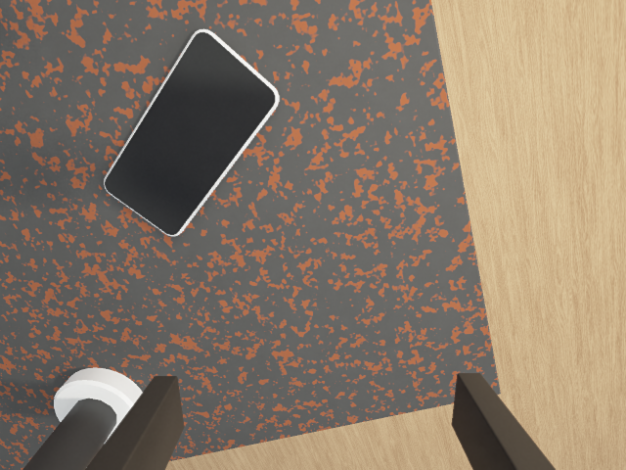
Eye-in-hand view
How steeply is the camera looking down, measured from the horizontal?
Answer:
68°.
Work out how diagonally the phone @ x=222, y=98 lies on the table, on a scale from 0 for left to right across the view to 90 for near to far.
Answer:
50°.
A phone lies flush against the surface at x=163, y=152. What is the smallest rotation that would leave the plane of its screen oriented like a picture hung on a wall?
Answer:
90°.
